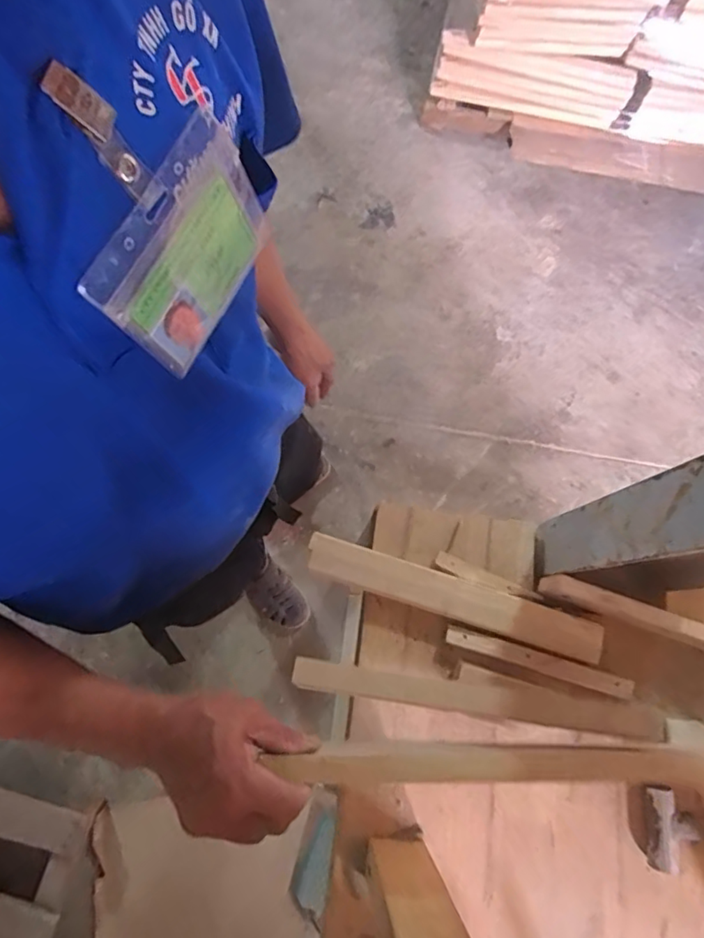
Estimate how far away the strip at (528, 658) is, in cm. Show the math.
Edges: (446, 633), (633, 693)
Actual span ≈ 23.9 cm
Span in the image = √((633 − 446)² + (693 − 633)²) = 196 px
Focal length ≈ 540 px
Depth = focal length × actual span ÷ span in the image = 540 × 23.9 ÷ 196 = 65.8 cm
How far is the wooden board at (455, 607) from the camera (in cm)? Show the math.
Edges: (310, 551), (603, 648)
Actual span ≈ 37.9 cm
Span in the image = √((603 − 310)² + (648 − 551)²) = 309 px
Depth = focal length × actual span ÷ span in the image = 540 × 37.9 ÷ 309 = 66.2 cm
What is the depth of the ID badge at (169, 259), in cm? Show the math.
Edges: (238, 149), (115, 325)
Actual span ≈ 10.4 cm
Span in the image = √((238 − 115)² + (325 − 149)²) = 215 px
Depth = focal length × actual span ÷ span in the image = 540 × 10.4 ÷ 215 = 26.1 cm
